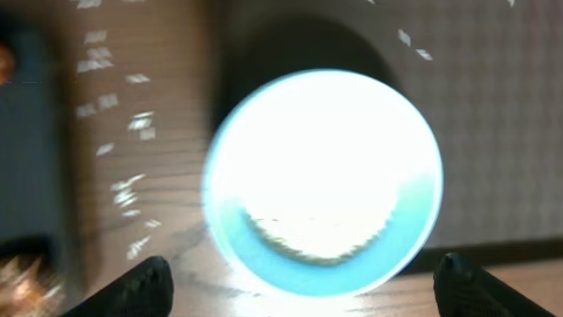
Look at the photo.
When you look at this picture and think about how far things are from the camera, which would you say is nearer, point (280,312) or point (357,176)? Point (357,176).
Is the camera more than 40 cm away from point (488,90)? No.
Point (329,255) further away than point (526,307)? Yes.
Estimate the distance from the camera to point (80,49). A rough figure will do. 21 cm.
I want to know how far point (369,9) is from the camera. A rough figure will do. 22 cm.
